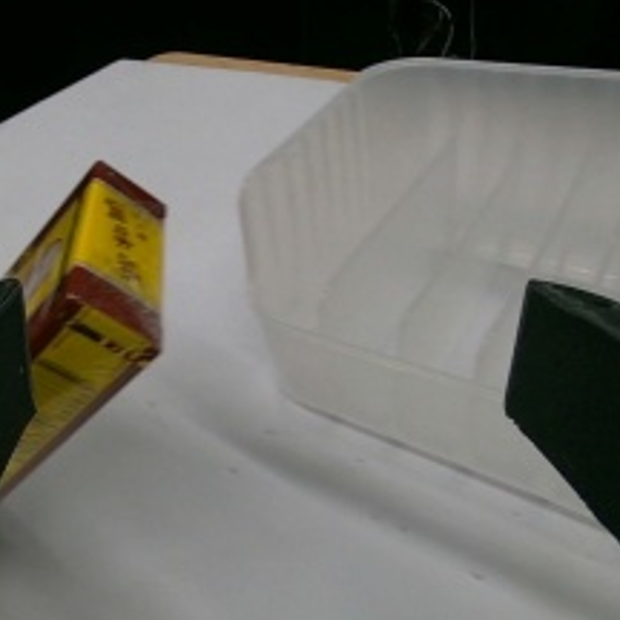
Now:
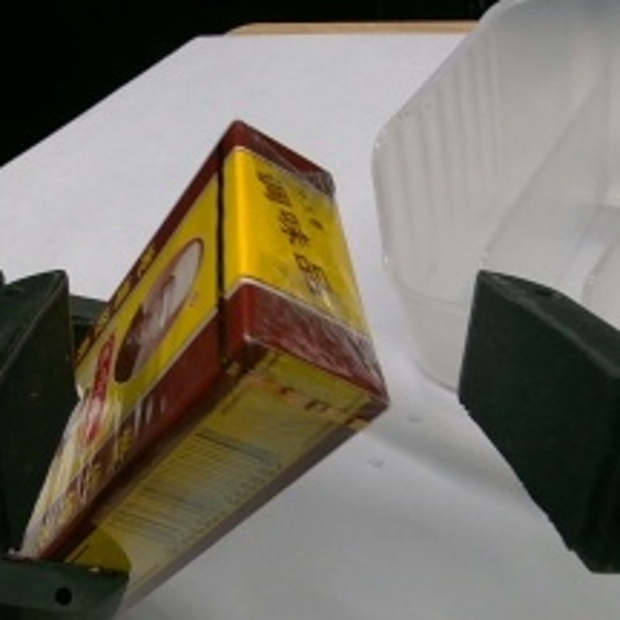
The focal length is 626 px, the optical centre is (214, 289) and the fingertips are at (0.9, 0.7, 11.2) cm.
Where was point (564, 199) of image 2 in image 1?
[408, 242]
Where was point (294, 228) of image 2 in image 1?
[123, 237]
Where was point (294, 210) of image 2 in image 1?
[127, 226]
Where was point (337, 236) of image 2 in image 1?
[157, 246]
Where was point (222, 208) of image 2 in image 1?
[76, 219]
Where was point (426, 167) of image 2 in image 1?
[290, 207]
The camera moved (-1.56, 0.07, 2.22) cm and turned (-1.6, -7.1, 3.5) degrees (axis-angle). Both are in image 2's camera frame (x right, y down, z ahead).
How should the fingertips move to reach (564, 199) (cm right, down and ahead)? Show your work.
In image 1: (408, 242)
Lens distortion: small
Corrected for the turn = (408, 242) rotated by (1.6, 7.1, -3.5) degrees = (494, 207)
Parallax in x = 494 − 564 = -70 px
Pixels from centre = 494 − 214 = 280 px
Depth = (focal length × move right − pixels from centre × move ahead) ÷ parallax = (626 × (-1.56) − 280 × 2.22) ÷ (-70) = (-976.56 − 621.6) ÷ (-70) = -1598.16 ÷ (-70) = 22.8 cm
Right of the camera = (x − centre x) × depth ÷ focal length = (564 − 214) × 22.8 ÷ 626 = 12.7 cm
Down from the camera = (y − centre y) × depth ÷ focal length = (199 − 289) × 22.8 ÷ 626 = -3.3 cm
From the fingertips = (right, down, depth) − fingertips = (12.7, -3.3, 22.8) − (0.9, 0.7, 11.2) = (11.8, -4.0, 11.6) cm
If I closed now, would that point be between the fingertips? no
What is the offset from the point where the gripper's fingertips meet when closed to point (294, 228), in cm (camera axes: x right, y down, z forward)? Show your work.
In image 1: (123, 237)
Lens distortion: small
Corrected for the turn = (123, 237) rotated by (1.6, 7.1, -3.5) degrees = (198, 223)
Parallax in x = 198 − 294 = -96 px
Pixels from centre = 198 − 214 = -16 px
Depth = (focal length × move right − pixels from centre × move ahead) ÷ parallax = (626 × (-1.56) − (-16) × 2.22) ÷ (-96) = (-976.56 − (-35.52)) ÷ (-96) = -941.04 ÷ (-96) = 9.8 cm
Right of the camera = (x − centre x) × depth ÷ focal length = (294 − 214) × 9.8 ÷ 626 = 1.3 cm
Down from the camera = (y − centre y) × depth ÷ focal length = (228 − 289) × 9.8 ÷ 626 = -1.0 cm
From the fingertips = (right, down, depth) − fingertips = (1.3, -1.0, 9.8) − (0.9, 0.7, 11.2) = (0.4, -1.7, -1.4) cm
If I closed now, would that point be between the fingertips? no
